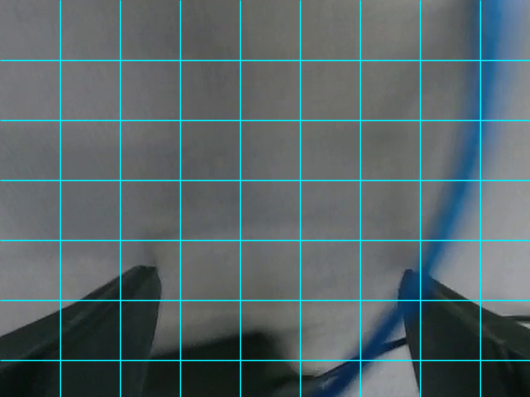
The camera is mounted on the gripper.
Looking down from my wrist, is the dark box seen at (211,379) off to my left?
yes
